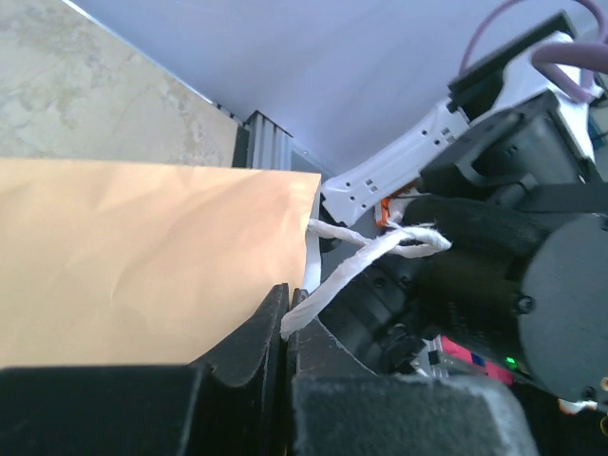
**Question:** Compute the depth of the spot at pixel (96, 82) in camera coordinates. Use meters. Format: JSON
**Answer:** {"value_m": 0.497}

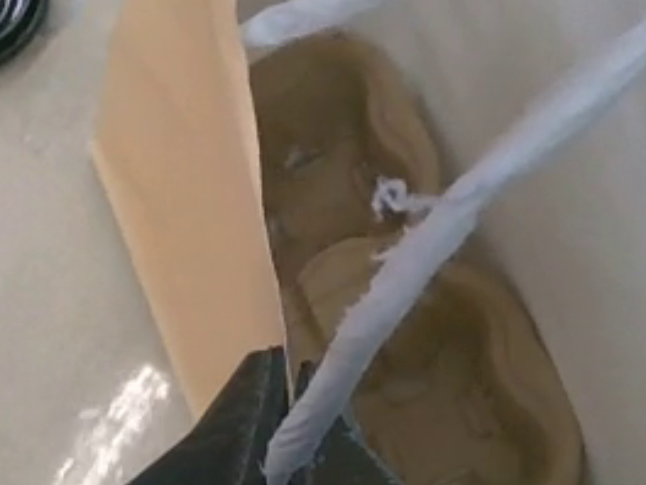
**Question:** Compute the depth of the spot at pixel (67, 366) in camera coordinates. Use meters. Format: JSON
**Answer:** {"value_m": 0.402}

